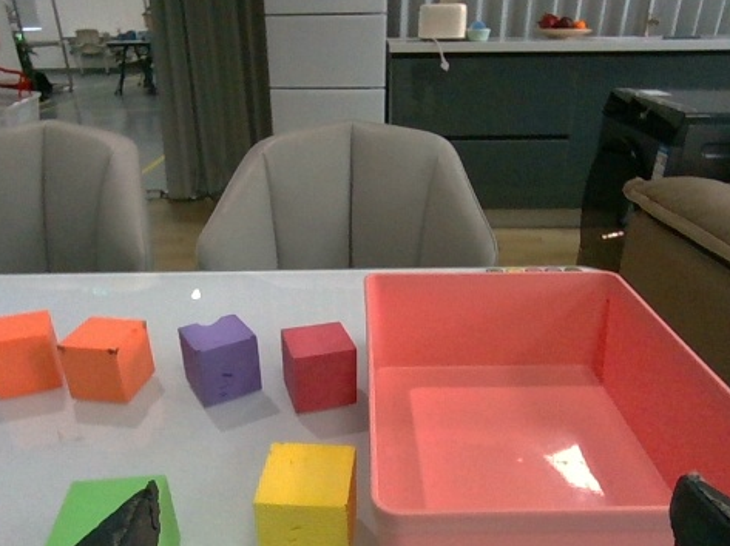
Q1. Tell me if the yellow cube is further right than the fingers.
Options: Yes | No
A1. No

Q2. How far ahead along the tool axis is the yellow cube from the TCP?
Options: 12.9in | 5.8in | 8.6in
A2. 8.6in

